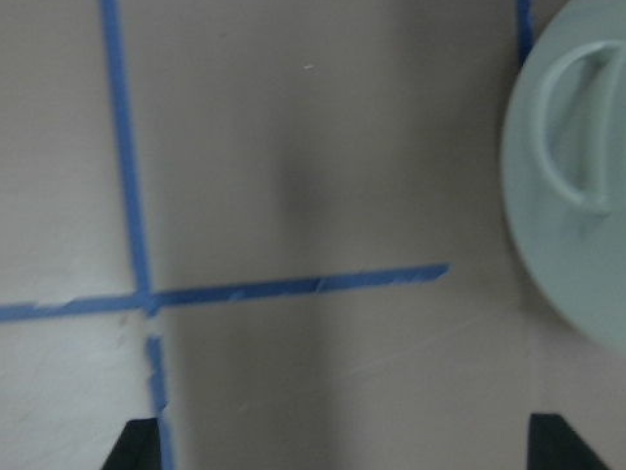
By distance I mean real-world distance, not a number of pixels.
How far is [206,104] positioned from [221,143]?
2.4cm

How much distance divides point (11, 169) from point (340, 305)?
0.208 meters

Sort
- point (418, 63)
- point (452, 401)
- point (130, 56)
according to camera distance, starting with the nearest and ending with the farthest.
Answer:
point (130, 56) < point (418, 63) < point (452, 401)

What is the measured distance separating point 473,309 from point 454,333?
0.019 meters

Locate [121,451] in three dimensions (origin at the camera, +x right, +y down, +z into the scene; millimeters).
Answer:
(-41, 46, 129)

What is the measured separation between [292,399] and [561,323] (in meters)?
0.179

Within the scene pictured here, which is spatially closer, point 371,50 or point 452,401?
point 371,50

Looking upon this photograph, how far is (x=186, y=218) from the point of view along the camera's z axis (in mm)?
354

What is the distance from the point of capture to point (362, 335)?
0.378 metres

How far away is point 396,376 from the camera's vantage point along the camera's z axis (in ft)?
1.260

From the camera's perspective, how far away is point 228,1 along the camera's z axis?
34.2 centimetres

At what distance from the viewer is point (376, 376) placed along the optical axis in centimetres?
38.2

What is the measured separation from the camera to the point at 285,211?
0.362m

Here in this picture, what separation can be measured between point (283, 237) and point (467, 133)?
0.426 feet

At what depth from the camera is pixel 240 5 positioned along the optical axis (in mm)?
343

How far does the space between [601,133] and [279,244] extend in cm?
18.5

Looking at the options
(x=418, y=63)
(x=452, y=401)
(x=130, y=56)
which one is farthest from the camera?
(x=452, y=401)

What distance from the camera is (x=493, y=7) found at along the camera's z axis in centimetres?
36.3

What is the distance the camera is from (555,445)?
13.4 cm

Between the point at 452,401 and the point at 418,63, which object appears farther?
the point at 452,401

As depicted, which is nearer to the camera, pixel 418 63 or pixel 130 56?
pixel 130 56

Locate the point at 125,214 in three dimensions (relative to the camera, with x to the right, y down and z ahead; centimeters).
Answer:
(-11.0, -1.2, 34.9)

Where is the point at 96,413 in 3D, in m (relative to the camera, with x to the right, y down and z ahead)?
(-0.130, 0.107, 0.362)
